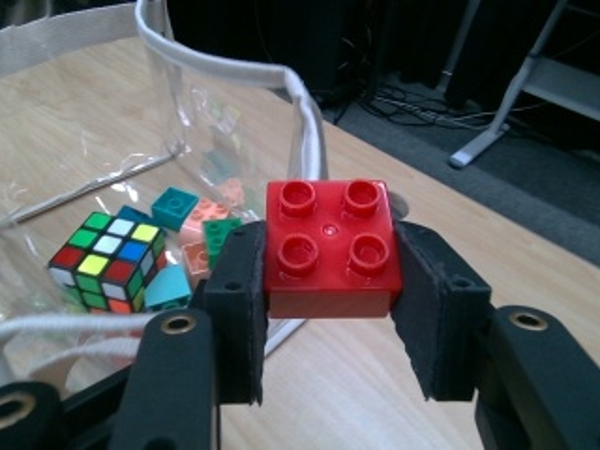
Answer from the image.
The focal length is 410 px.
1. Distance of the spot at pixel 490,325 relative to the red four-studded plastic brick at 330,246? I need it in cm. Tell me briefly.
3.8 centimeters or so.
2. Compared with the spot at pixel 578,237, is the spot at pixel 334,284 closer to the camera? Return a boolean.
true
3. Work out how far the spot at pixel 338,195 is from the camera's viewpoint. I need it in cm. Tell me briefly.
10.6 centimeters.
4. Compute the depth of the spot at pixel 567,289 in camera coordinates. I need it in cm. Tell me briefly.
Depth: 39.4 centimeters.
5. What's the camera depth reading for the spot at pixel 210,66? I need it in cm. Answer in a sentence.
That's 19.5 centimeters.
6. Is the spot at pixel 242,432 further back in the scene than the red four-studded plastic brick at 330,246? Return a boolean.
true
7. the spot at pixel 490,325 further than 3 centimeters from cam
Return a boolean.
true
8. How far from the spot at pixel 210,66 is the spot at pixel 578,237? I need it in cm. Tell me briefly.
About 168.9 centimeters apart.
